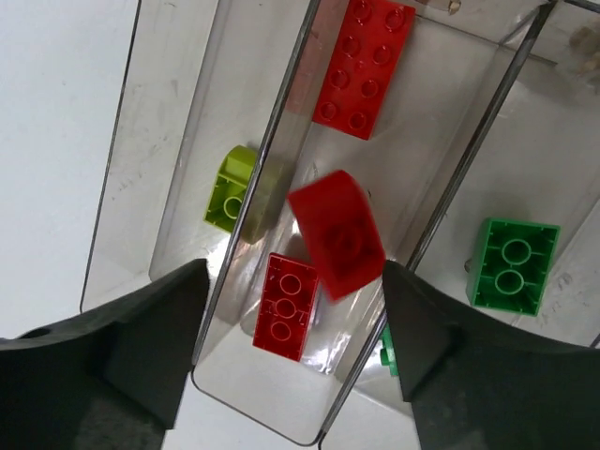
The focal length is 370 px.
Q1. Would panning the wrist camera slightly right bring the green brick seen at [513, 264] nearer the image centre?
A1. yes

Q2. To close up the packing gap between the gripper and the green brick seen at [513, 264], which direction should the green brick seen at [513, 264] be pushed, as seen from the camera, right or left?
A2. left

